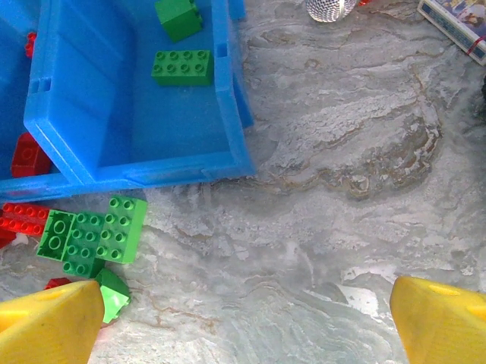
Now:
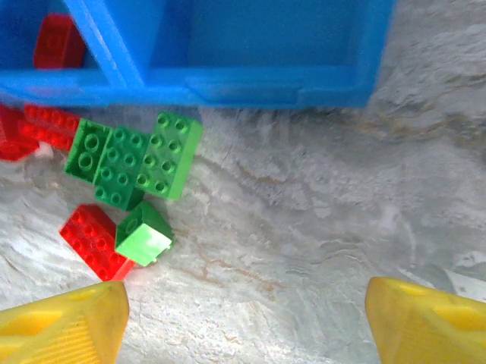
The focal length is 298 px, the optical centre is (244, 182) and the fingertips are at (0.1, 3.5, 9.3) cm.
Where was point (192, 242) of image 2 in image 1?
[146, 296]
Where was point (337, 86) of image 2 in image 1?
[225, 164]
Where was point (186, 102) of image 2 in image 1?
[130, 187]
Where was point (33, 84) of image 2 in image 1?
[9, 189]
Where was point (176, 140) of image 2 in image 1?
[125, 216]
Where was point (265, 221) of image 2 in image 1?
[201, 269]
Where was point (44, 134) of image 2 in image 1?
[20, 226]
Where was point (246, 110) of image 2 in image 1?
[177, 186]
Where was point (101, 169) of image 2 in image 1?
[67, 247]
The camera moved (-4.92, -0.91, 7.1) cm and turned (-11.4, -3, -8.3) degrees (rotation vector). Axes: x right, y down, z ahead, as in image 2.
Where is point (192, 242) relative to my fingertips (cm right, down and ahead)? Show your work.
Match in image 1: (146, 296)
Lens distortion: small
Without the rotation = (146, 296) rotated by (11.4, 3, 8.3) degrees = (157, 218)
Parallax in x = 157 − 192 = -35 px
Pixels from centre = 157 − 244 = -87 px
Depth = (focal length × move right − pixels from centre × move ahead) ÷ parallax = (298 × (-4.92) − (-87) × 7.1) ÷ (-35) = (-1466.16 − (-617.7)) ÷ (-35) = -848.46 ÷ (-35) = 24.2 cm
Right of the camera = (x − centre x) × depth ÷ focal length = (192 − 244) × 24.2 ÷ 298 = -4.2 cm
Down from the camera = (y − centre y) × depth ÷ focal length = (242 − 182) × 24.2 ÷ 298 = 4.9 cm
From the fingertips = (right, down, depth) − fingertips = (-4.2, 4.9, 24.2) − (0.1, 3.5, 9.3) = (-4.3, 1.4, 14.9) cm
If I closed now, would that point be between the fingertips? no
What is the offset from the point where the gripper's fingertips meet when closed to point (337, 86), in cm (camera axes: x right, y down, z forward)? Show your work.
Match in image 1: (225, 164)
Lens distortion: small
Without the rotation = (225, 164) rotated by (11.4, 3, 8.3) degrees = (248, 102)
Parallax in x = 248 − 337 = -89 px
Pixels from centre = 248 − 244 = 4 px
Depth = (focal length × move right − pixels from centre × move ahead) ÷ parallax = (298 × (-4.92) − 4 × 7.1) ÷ (-89) = (-1466.16 − 28.4) ÷ (-89) = -1494.56 ÷ (-89) = 16.8 cm
Right of the camera = (x − centre x) × depth ÷ focal length = (337 − 244) × 16.8 ÷ 298 = 5.2 cm
Down from the camera = (y − centre y) × depth ÷ focal length = (86 − 182) × 16.8 ÷ 298 = -5.4 cm
From the fingertips = (right, down, depth) − fingertips = (5.2, -5.4, 16.8) − (0.1, 3.5, 9.3) = (5.1, -8.9, 7.5) cm
If I closed now, would that point be between the fingertips? no
